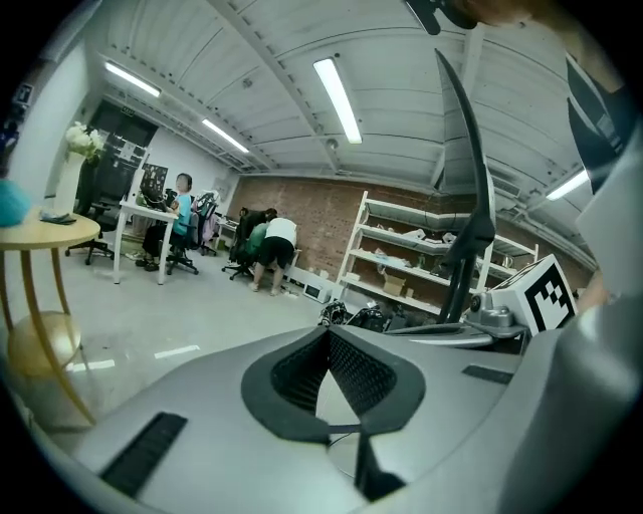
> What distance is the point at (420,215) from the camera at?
200.3 centimeters.
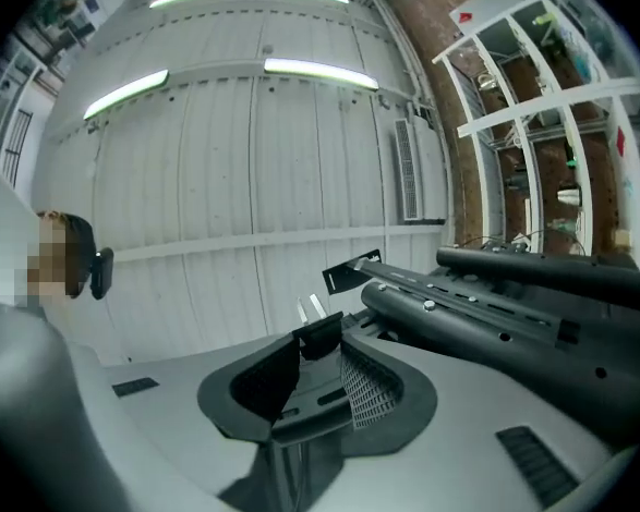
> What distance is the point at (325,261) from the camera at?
178.9 centimeters.
